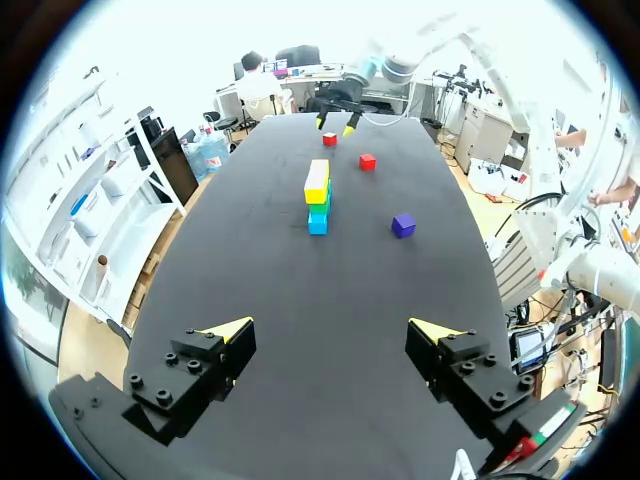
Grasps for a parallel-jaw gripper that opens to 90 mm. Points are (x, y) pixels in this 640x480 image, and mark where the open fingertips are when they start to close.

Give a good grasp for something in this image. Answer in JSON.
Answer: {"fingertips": [[382, 220], [422, 238]]}

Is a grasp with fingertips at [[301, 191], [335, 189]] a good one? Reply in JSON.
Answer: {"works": true}

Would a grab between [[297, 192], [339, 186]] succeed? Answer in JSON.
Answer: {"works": true}

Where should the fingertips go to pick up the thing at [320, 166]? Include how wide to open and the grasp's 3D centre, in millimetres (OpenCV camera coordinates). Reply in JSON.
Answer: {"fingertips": [[299, 188], [337, 189]], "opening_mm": 69, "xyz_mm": [-20, -100, 367]}

